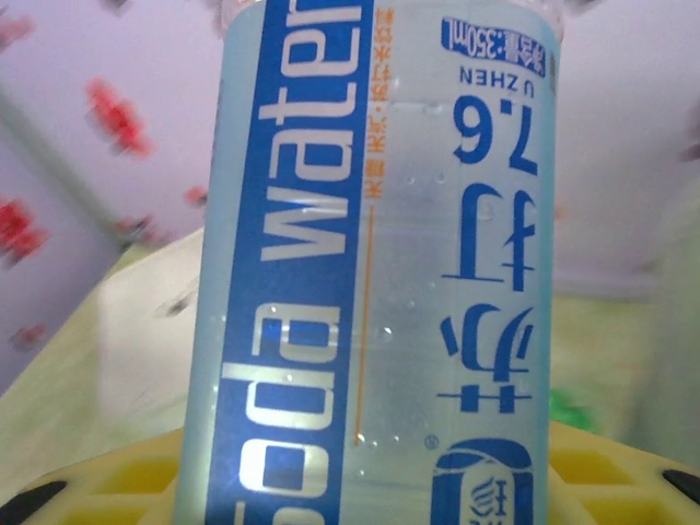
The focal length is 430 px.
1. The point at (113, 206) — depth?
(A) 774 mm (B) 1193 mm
A
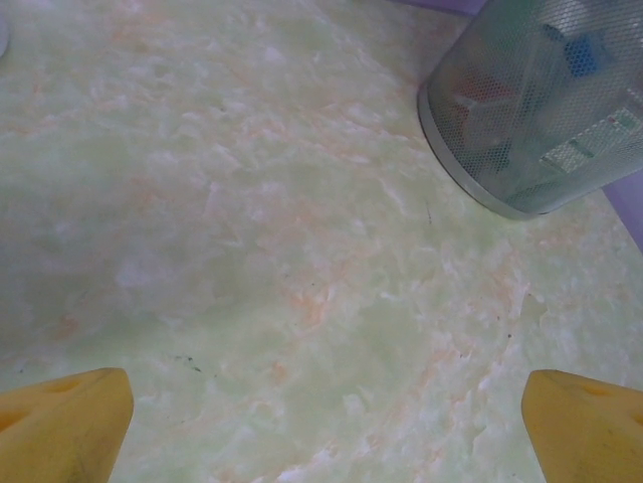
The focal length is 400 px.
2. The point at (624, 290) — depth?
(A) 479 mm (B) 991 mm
A
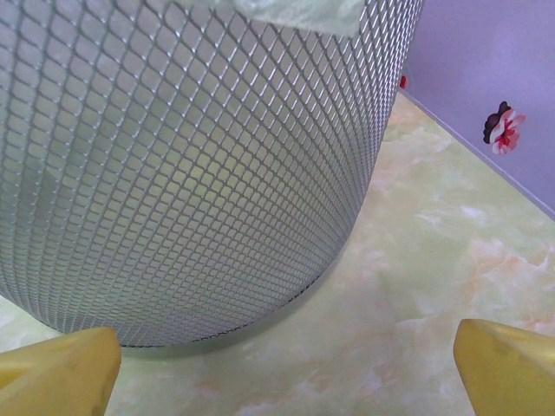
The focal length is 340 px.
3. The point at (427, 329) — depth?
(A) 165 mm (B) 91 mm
A
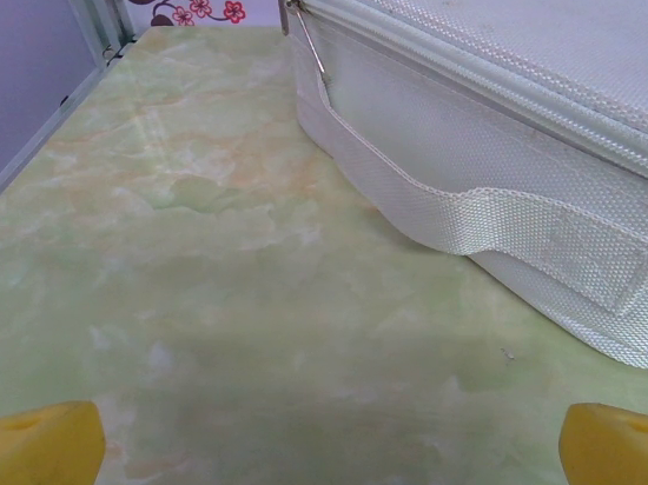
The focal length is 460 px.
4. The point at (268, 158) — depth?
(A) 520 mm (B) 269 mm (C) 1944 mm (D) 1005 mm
B
